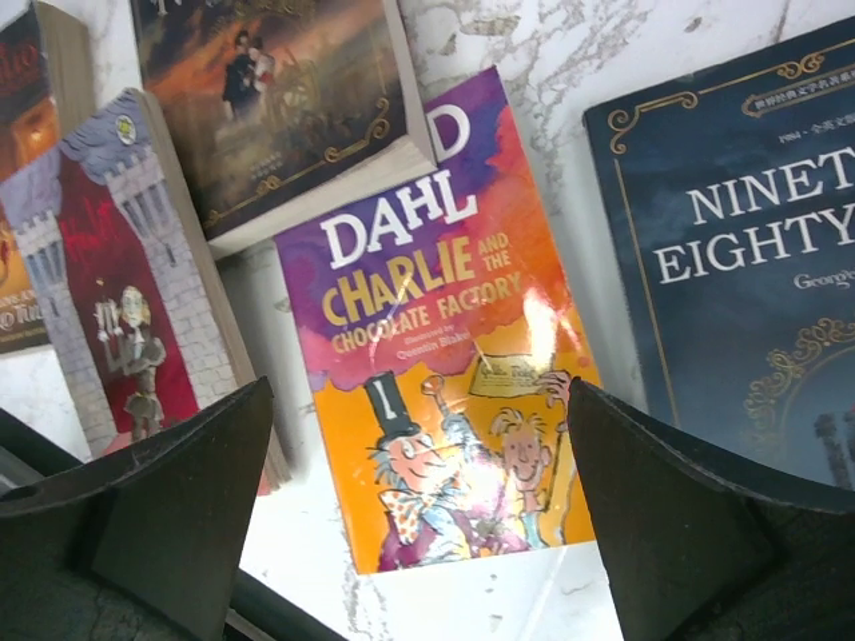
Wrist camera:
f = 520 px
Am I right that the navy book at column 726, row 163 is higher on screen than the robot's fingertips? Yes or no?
yes

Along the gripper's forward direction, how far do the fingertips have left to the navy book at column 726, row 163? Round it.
roughly 9cm

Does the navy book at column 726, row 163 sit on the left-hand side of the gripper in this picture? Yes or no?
no

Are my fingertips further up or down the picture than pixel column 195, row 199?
down

